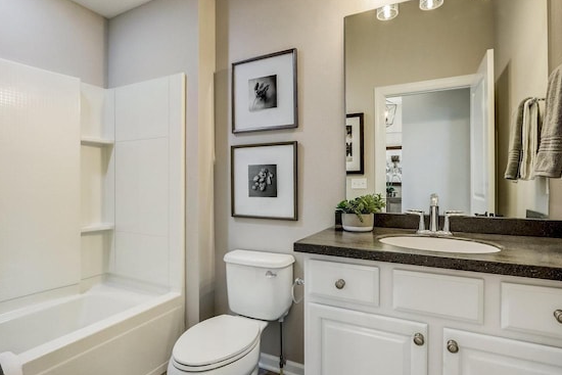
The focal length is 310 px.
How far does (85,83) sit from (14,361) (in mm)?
1856

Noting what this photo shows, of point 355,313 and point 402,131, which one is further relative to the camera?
point 402,131

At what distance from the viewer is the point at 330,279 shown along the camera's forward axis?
1.26 m

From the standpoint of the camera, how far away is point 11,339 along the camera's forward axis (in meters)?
1.72

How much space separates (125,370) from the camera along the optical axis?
66.5 inches

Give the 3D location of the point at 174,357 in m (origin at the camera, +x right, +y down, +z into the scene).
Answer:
(-0.46, 0.73, 1.37)

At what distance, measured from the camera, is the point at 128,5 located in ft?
7.35

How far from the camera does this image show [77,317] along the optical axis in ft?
6.82

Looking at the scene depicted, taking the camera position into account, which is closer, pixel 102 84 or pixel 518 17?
pixel 518 17

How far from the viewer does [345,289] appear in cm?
123

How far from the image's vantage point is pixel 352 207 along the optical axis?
1.60 meters

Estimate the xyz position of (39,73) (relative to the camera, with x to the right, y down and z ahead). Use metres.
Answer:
(-1.50, -0.71, 1.89)

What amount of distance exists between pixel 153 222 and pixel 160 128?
2.13ft

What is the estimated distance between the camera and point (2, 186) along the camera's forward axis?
69.0 inches

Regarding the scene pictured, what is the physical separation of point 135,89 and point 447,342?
2.33 m

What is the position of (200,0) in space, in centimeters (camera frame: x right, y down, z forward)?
(-53, -123, 201)

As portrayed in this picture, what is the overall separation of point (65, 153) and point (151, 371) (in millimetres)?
1471

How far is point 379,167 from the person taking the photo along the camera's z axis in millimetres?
1715

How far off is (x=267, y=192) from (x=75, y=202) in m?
1.32

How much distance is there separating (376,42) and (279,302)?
4.94 ft

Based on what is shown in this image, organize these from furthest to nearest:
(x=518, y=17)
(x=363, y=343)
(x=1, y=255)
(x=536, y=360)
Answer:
1. (x=1, y=255)
2. (x=518, y=17)
3. (x=363, y=343)
4. (x=536, y=360)

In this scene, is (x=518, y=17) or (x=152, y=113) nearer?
(x=518, y=17)

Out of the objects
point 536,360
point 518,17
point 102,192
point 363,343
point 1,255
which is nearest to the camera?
point 536,360
